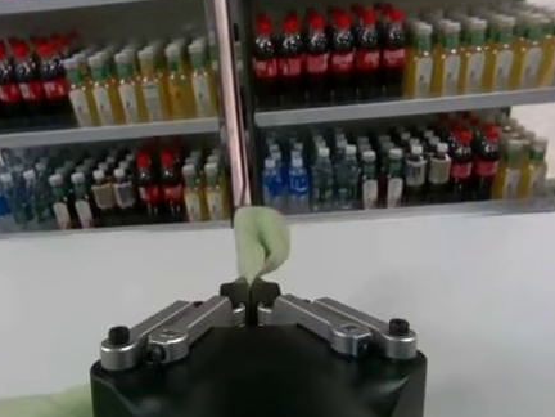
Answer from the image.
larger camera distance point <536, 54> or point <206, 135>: point <206, 135>
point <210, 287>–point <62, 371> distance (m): 0.14
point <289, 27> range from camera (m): 1.21
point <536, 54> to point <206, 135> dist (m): 1.02
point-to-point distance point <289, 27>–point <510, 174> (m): 0.80
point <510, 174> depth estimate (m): 1.34
